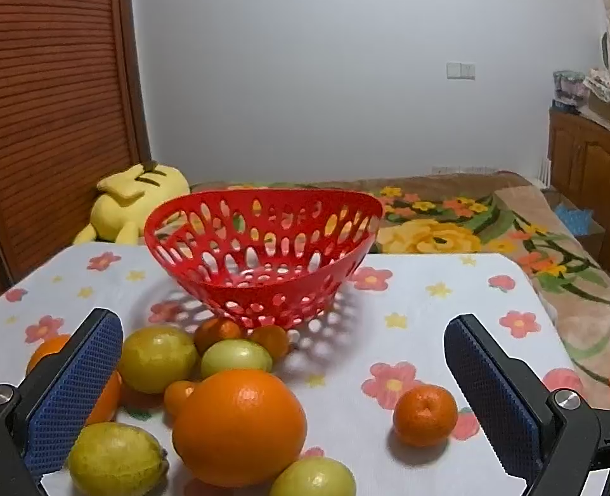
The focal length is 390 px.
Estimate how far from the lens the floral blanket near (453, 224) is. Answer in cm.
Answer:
120.7 cm
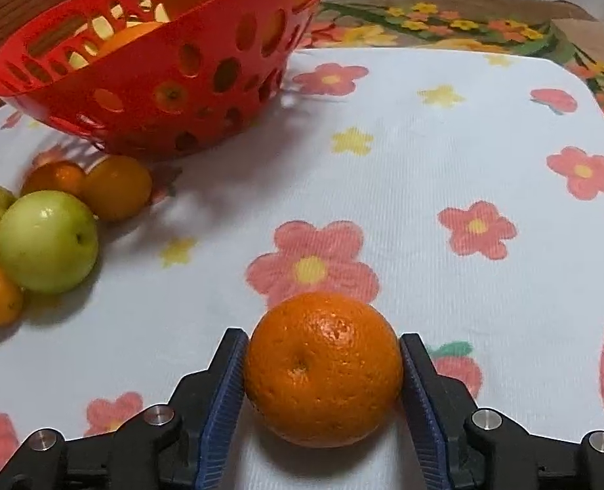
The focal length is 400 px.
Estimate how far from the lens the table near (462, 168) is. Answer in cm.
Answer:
19.5 cm
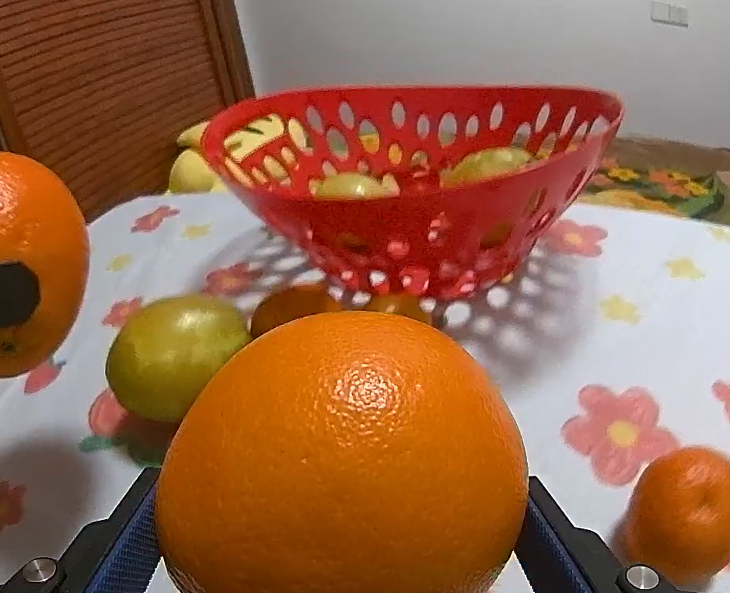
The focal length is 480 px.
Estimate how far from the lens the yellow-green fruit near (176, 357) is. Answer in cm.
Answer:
18.4 cm
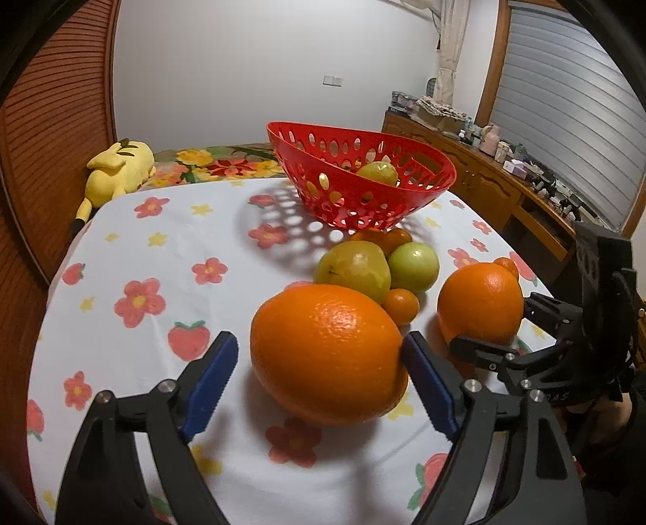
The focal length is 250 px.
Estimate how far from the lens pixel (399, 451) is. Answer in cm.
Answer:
12.8 cm
